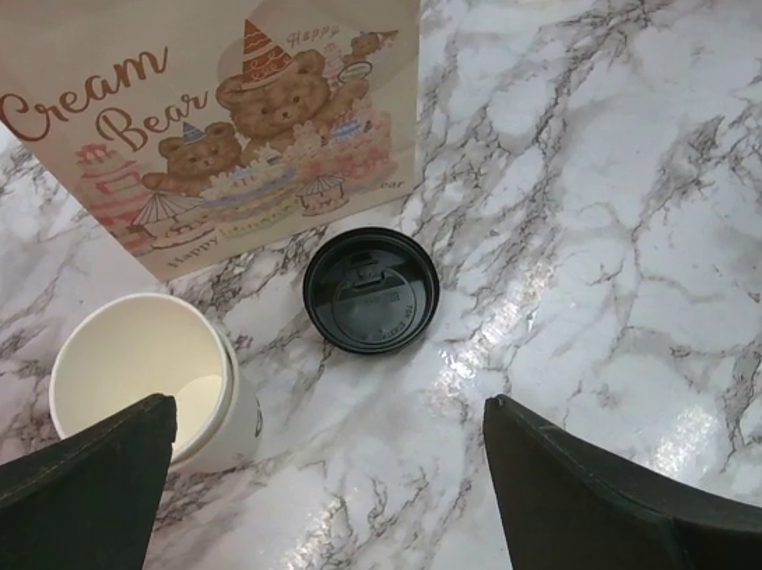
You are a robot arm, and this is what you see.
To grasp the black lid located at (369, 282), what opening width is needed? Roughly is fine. 9 centimetres
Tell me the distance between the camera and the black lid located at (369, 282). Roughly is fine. 39 centimetres
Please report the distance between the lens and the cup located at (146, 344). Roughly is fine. 31 centimetres
